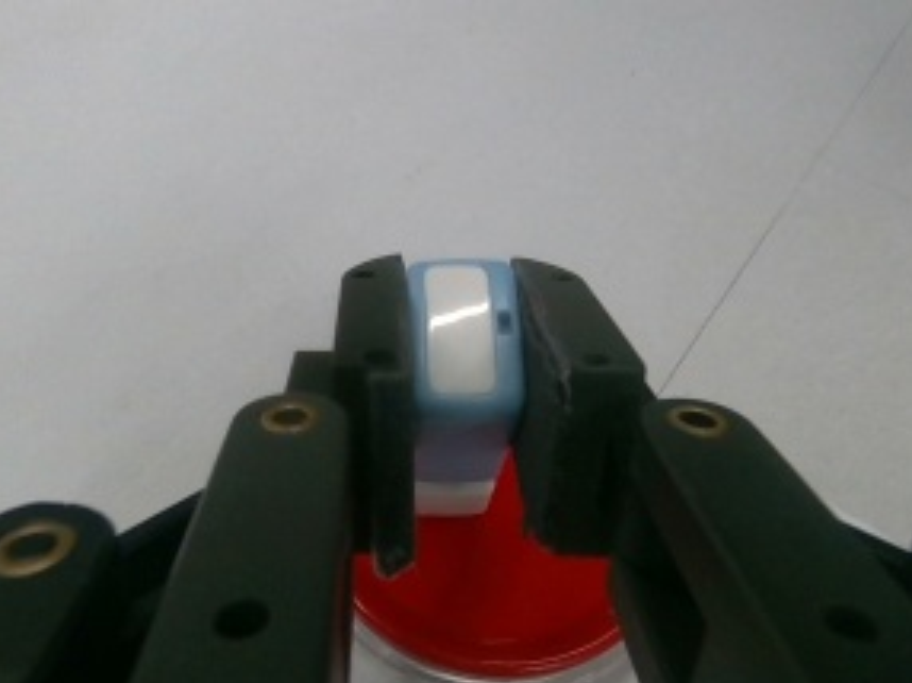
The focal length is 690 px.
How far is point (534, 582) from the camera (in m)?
0.130
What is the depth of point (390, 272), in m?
0.109
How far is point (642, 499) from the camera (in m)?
0.077
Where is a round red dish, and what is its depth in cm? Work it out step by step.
Location: (495, 614)
Edge pixels: (435, 517), (539, 674)
Apparent size = √((539 − 435)² + (674 − 517)²) = 188 px
Real size ≈ 3.4 cm
Depth = focal length × real size ÷ apparent size = 690 × 3.4 ÷ 188 = 12.5 cm
